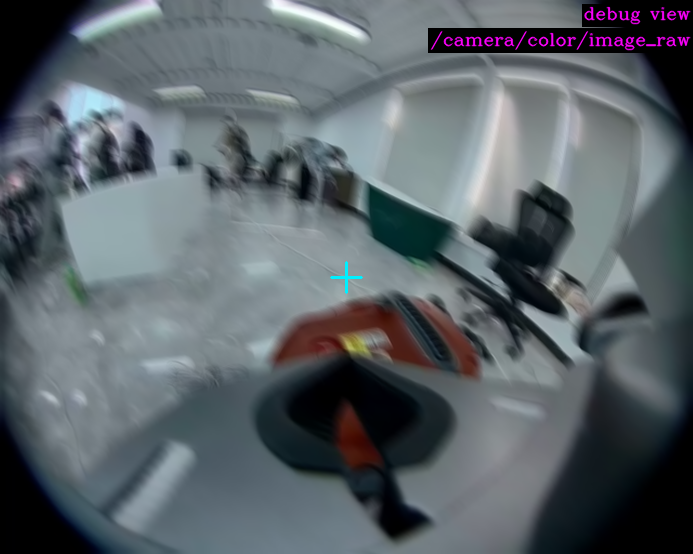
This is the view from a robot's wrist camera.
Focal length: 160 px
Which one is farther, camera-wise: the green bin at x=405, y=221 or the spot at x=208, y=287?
green bin at x=405, y=221
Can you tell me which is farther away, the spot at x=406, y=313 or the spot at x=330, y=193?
spot at x=330, y=193
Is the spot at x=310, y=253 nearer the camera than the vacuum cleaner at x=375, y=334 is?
no
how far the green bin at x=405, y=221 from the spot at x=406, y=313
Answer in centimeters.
157
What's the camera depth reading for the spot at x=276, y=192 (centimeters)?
395
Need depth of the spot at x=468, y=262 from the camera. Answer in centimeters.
159
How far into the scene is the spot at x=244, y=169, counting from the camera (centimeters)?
440
